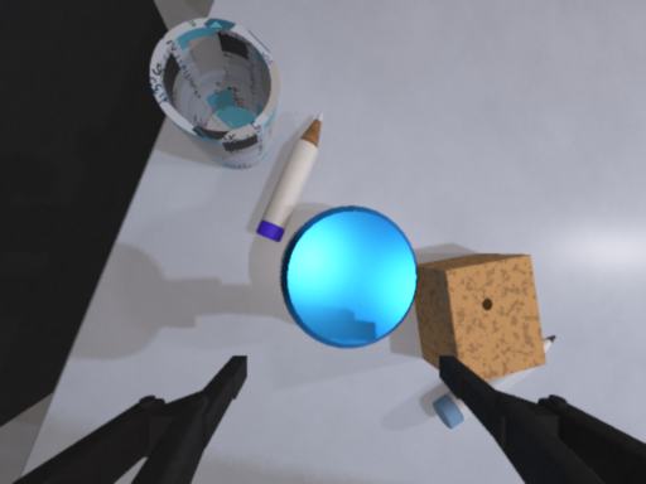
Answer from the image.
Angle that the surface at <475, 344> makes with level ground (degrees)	0
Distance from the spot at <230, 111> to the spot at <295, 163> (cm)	5.7
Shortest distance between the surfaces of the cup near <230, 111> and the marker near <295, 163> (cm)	1.3
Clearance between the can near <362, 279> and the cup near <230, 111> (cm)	4.7
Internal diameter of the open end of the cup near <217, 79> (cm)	4.6
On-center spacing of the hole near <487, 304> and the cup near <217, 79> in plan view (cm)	18.7
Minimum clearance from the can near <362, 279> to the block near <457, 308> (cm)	1.1
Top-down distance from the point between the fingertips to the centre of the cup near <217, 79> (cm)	14.1
